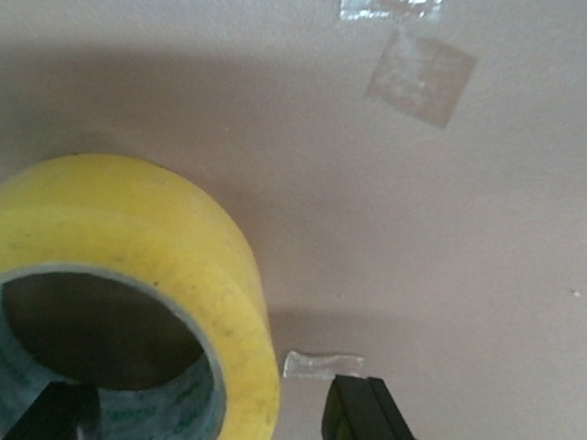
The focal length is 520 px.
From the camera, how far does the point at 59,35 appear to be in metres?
0.14

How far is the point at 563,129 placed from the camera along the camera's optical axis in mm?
178

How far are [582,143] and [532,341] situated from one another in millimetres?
79

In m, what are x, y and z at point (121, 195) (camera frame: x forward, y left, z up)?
(0.128, 0.044, 0.006)

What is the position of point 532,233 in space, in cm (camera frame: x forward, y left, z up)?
(19.1, -8.5, -0.5)

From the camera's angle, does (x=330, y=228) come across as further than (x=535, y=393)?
No

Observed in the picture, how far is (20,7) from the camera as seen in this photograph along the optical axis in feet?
0.45

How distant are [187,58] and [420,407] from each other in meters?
0.16

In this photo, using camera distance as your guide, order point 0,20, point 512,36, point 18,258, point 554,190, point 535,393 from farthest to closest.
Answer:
1. point 535,393
2. point 554,190
3. point 512,36
4. point 0,20
5. point 18,258

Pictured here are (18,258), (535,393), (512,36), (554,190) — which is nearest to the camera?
(18,258)

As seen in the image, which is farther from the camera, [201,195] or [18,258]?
[201,195]

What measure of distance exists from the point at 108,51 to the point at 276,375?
0.10 metres

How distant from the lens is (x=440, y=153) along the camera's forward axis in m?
0.17

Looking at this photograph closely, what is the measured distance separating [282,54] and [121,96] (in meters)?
0.05

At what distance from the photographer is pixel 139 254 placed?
0.389ft

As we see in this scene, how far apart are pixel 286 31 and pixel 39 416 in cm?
12.2

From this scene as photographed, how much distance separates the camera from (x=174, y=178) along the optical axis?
0.16 metres

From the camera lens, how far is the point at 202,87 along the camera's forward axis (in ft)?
0.51

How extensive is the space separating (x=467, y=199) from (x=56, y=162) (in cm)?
13.5

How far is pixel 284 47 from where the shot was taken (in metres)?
0.15

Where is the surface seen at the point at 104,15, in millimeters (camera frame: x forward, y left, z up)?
(143, 54, 58)

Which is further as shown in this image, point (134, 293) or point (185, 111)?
point (134, 293)

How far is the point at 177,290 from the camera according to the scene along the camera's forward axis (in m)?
0.12
